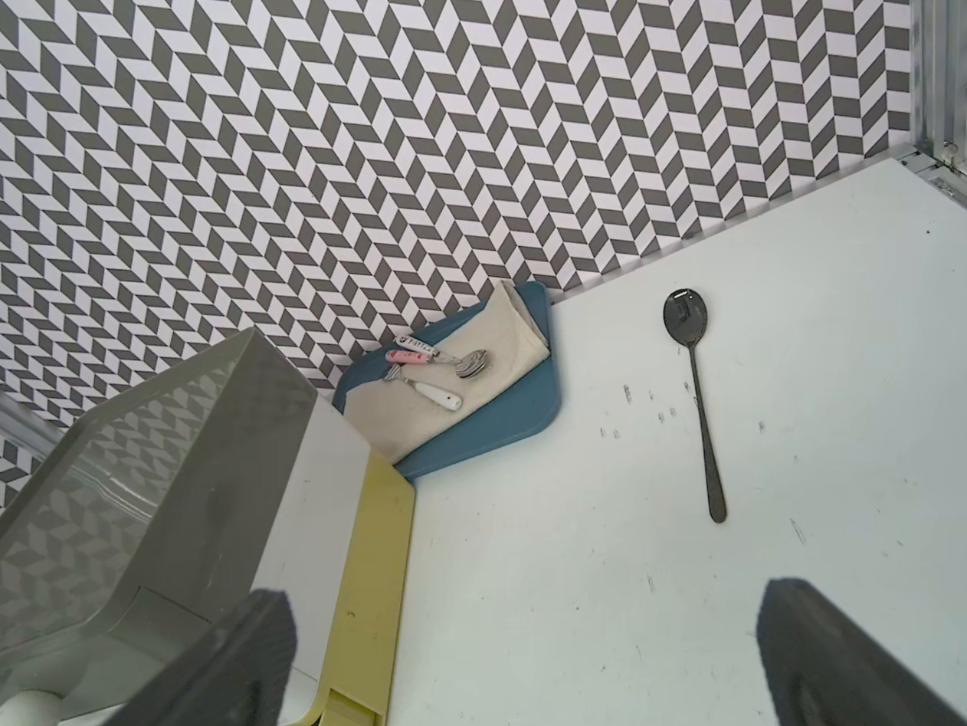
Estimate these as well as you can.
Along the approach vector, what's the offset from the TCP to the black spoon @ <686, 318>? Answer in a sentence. The forward distance from the fingertips along the tool axis to the black spoon @ <686, 318> is 35.2 centimetres.
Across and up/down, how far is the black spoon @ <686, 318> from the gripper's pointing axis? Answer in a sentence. The in-plane displacement from the gripper axis to the black spoon @ <686, 318> amounts to 16.9 centimetres right and 12.9 centimetres down.
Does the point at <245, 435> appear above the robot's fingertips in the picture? Yes.
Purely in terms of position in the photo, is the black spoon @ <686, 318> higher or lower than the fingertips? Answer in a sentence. In the photo, the black spoon @ <686, 318> appears higher than the fingertips.
